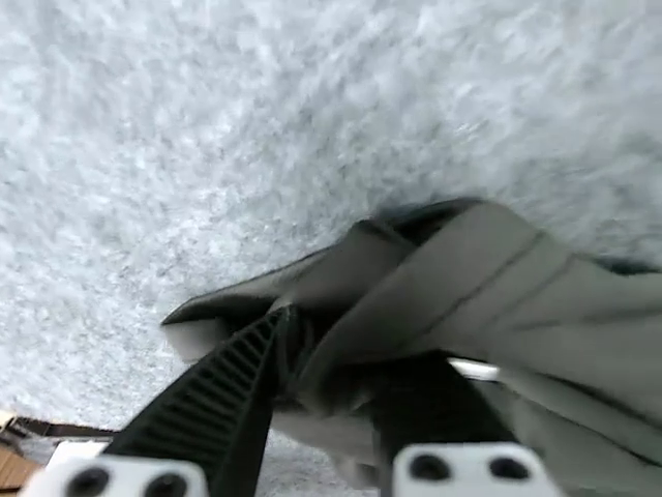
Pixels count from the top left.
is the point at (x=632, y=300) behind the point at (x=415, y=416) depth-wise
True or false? true
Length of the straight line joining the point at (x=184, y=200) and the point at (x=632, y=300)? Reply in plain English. 11.7cm
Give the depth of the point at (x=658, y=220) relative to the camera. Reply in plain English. Looks like 11.4cm.
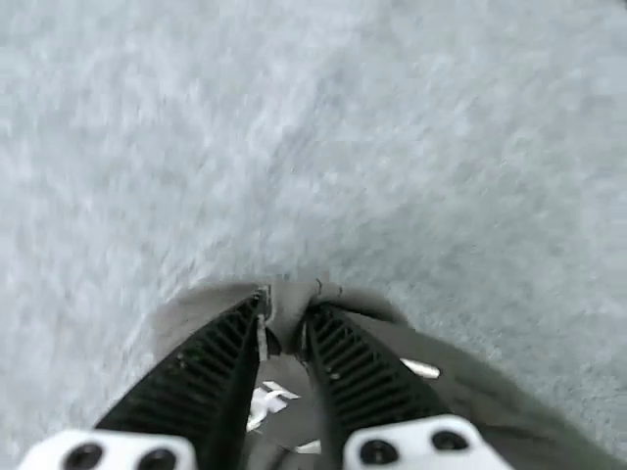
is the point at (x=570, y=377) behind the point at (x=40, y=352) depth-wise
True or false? true
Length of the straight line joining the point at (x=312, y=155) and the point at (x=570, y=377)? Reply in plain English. 23.7cm
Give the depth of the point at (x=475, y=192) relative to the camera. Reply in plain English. Looks like 30.1cm.
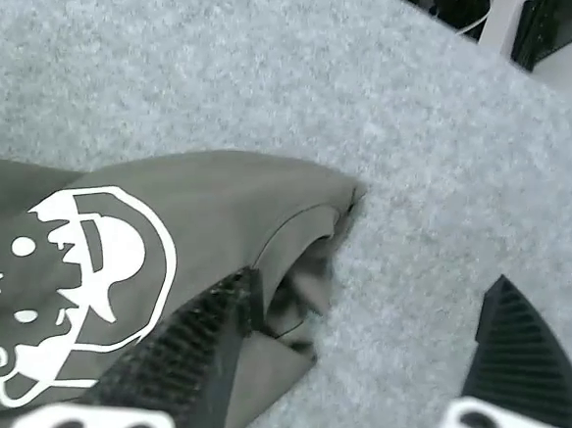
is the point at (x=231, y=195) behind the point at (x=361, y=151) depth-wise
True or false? false
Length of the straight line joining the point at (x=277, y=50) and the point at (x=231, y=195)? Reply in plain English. 13.0cm
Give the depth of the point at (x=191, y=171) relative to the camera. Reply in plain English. Looks like 29.9cm.
